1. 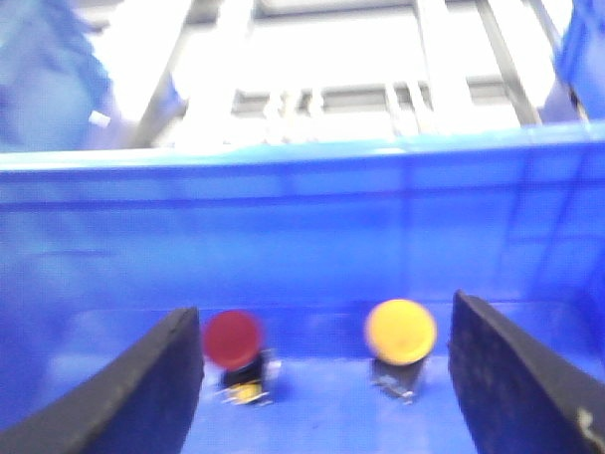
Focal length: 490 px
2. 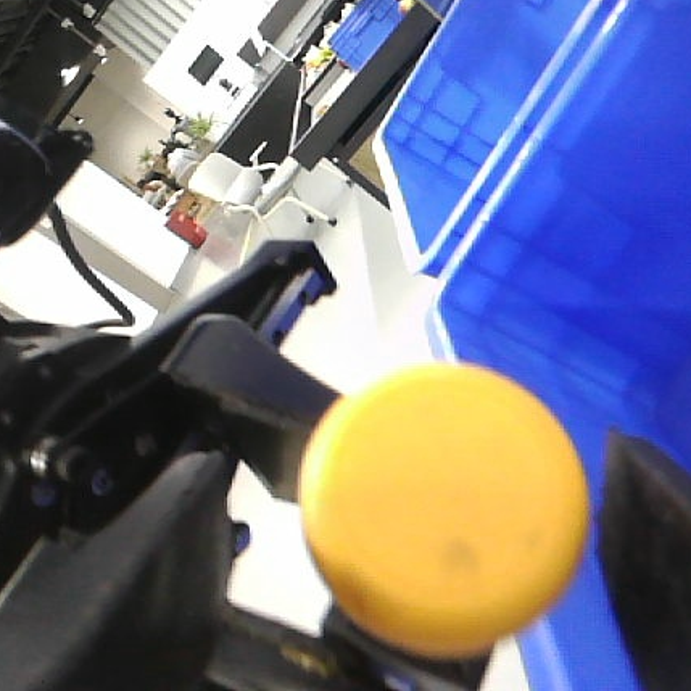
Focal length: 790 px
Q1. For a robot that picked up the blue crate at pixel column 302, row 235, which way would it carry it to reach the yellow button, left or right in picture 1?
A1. Right

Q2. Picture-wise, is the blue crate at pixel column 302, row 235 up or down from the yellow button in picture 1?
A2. Up

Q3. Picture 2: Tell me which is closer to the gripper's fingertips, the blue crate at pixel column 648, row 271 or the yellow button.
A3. The yellow button

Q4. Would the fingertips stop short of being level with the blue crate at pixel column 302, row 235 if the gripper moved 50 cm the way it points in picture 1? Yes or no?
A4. No

